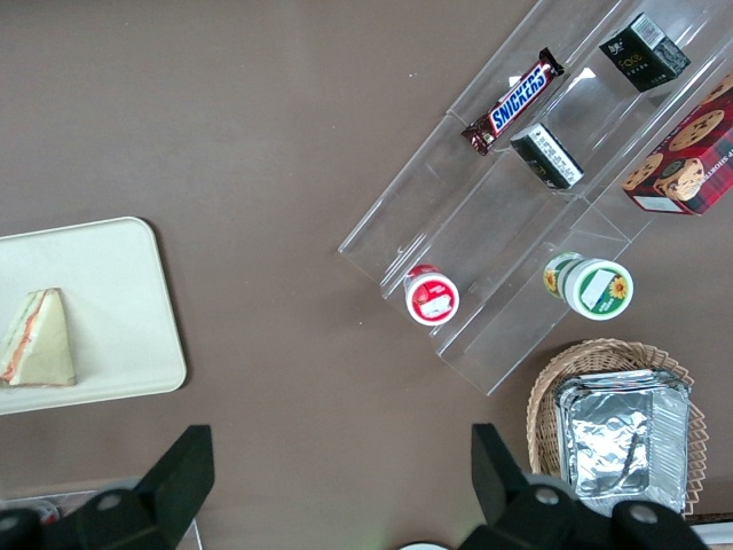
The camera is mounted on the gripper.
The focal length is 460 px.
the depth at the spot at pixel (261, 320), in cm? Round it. ~62 centimeters
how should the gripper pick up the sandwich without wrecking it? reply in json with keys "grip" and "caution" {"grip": "close gently on the two opposite sides with low force", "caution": "it's soft, so don't squeeze hard or the filling may come out"}
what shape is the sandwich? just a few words a triangular wedge
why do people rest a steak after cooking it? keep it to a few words so it keeps its juices
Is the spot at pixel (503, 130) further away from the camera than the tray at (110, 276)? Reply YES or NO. NO
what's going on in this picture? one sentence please a black robot gripper is over a brown-grey table with a sandwich on a white tray, a clear organizer holding snacks and small packages, and a wicker basket with a foil-wrapped item in it.
